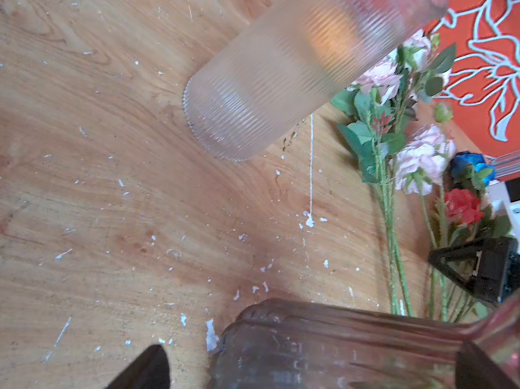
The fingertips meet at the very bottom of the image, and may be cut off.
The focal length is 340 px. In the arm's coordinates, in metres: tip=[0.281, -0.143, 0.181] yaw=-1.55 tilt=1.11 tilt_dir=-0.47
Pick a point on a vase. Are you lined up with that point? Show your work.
Vase: pixel (341, 379)
Where the gripper would land, going straight down: (111, 353)
Offset right in the image ≈ 0.076 m
Offset up in the image ≈ -0.011 m
Image right, in the arm's axes = (cos(yaw), sin(yaw)) = (cos(-1.55), sin(-1.55)) = (0.021, -1.000)
Image up, in the arm's axes = (-sin(yaw), cos(yaw)) = (1.000, 0.021)
Move = offset right · image right + offset up · image up = 0.076 · (0.021, -1.000) + (-0.011) · (1.000, 0.021) = (-0.009, -0.076) m
Target = tip + move = (0.281, -0.143) + (-0.009, -0.076) = (0.272, -0.219) m
Length of the move = √((-0.009)² + (-0.076)²) = 0.077 m
Lined up (within 0.02 m)? 0.077 ≥ 0.02, so no
